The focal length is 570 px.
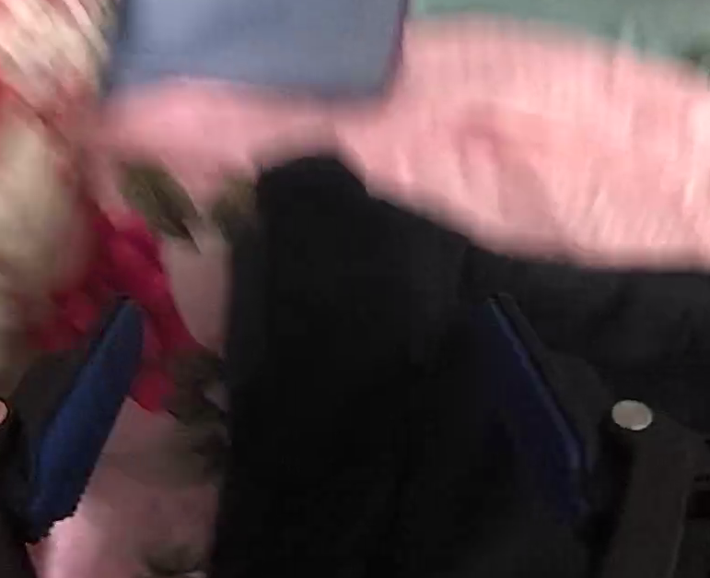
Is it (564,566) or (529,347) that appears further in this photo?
(564,566)

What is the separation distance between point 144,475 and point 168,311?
59 mm

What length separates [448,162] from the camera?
229mm

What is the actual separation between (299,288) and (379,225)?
3.2 cm

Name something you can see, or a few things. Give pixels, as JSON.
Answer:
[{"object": "dark pants", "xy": [399, 442]}]

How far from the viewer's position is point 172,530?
0.562 ft

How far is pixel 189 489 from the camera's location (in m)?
0.177

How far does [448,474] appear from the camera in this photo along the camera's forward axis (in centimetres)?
16.7

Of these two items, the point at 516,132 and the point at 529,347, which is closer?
the point at 529,347

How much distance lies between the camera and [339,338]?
169 mm

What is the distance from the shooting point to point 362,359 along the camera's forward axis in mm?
168

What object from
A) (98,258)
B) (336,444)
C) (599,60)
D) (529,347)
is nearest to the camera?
(529,347)

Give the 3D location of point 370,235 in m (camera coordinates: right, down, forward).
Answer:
(0.005, -0.017, 0.176)

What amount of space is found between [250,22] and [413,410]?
153mm

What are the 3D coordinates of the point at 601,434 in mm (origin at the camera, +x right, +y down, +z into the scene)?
(38, 24, 82)

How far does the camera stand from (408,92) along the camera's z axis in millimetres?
233

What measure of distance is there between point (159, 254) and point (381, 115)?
0.105 metres

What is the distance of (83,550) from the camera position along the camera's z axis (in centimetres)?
16.3
